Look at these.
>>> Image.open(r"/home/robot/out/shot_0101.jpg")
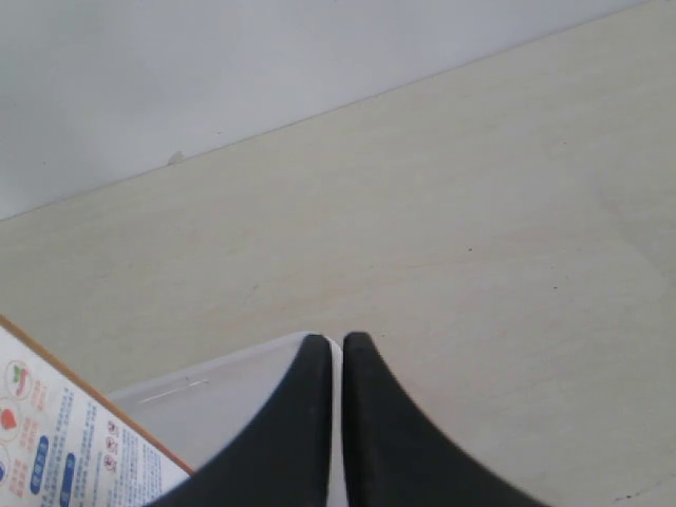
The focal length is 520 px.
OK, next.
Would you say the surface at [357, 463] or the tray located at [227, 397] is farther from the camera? The tray located at [227, 397]
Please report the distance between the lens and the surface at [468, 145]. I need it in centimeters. 42.0 centimeters
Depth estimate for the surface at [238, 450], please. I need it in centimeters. 7.2 centimeters
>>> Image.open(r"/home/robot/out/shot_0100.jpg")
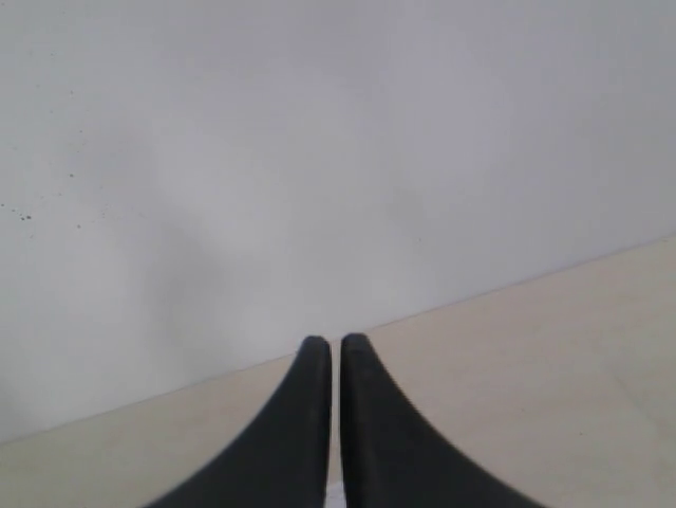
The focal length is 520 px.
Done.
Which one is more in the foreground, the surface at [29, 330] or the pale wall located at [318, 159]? The pale wall located at [318, 159]
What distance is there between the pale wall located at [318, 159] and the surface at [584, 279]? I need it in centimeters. 36.6 centimeters
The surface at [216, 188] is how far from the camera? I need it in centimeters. 68.9 centimeters
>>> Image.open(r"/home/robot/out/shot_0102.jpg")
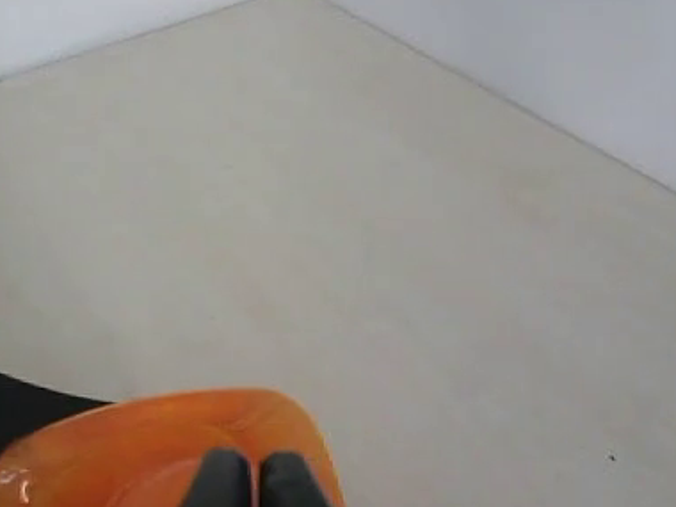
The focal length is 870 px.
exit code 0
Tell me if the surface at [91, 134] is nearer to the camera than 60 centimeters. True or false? False
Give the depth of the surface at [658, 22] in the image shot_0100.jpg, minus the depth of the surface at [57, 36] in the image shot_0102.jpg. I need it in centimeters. -22.8 centimeters
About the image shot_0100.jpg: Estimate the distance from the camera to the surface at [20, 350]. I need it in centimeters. 81.1 centimeters
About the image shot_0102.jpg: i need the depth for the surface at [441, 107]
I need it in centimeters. 82.1 centimeters
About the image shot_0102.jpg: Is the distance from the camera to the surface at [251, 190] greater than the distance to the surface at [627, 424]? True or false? True
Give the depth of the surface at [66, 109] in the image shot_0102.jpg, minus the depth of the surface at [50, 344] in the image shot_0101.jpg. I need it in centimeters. 39.1 centimeters
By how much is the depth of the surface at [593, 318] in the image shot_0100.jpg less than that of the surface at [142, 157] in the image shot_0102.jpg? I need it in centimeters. 17.6 centimeters
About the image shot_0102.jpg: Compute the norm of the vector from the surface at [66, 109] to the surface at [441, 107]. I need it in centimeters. 34.8 centimeters
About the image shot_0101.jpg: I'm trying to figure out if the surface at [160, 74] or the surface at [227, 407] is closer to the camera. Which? The surface at [227, 407]
